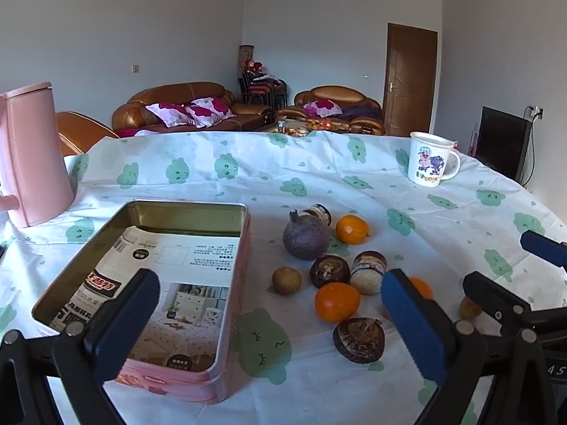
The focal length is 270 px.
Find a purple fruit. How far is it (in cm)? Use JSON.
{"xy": [306, 237], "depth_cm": 25.9}
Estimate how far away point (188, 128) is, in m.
2.391
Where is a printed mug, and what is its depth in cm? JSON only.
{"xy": [429, 158], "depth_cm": 45.6}
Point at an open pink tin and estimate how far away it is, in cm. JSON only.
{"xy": [172, 271], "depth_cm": 24.9}
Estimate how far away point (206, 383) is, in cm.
11.7
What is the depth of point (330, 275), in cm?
23.1
